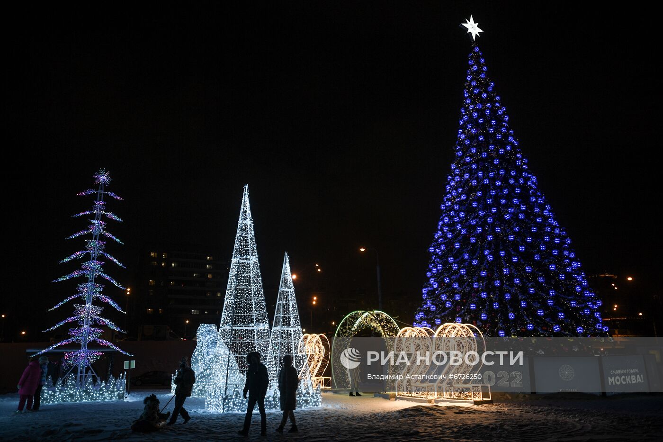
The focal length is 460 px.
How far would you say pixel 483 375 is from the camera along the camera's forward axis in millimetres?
17203

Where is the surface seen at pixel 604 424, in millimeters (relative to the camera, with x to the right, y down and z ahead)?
(5877, 4373, 9953)

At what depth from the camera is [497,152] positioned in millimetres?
22250

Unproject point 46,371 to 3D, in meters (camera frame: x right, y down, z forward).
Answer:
(-9.31, 4.92, 15.12)

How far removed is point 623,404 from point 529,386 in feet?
10.6

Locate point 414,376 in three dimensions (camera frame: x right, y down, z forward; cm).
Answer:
(287, 537, 1599)

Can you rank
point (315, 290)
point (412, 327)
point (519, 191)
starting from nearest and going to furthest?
1. point (412, 327)
2. point (519, 191)
3. point (315, 290)

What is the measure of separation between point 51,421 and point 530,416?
11.4 meters

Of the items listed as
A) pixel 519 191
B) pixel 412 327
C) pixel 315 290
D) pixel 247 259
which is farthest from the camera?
pixel 315 290

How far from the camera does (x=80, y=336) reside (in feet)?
55.6

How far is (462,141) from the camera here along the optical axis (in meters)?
23.4

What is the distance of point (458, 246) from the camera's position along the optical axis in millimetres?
22156

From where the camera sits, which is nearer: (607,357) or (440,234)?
(607,357)

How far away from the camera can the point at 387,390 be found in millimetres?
17547

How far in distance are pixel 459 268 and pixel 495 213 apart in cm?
309

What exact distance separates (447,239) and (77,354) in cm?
1641

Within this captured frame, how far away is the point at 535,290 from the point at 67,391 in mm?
18780

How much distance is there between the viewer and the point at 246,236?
1477 cm

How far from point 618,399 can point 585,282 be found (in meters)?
6.09

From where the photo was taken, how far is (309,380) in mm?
14062

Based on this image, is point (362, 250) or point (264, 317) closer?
point (264, 317)

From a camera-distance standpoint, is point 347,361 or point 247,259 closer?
point 247,259

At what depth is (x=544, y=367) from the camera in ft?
55.1
